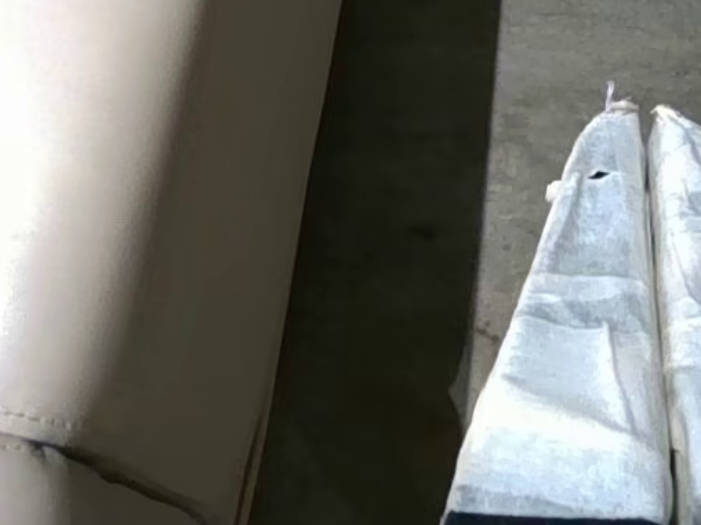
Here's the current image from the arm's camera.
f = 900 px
depth of the spot at (298, 389) = 742 mm
the spot at (345, 491) range from camera = 702 mm
lens-to-spot at (145, 347) distance = 363 mm
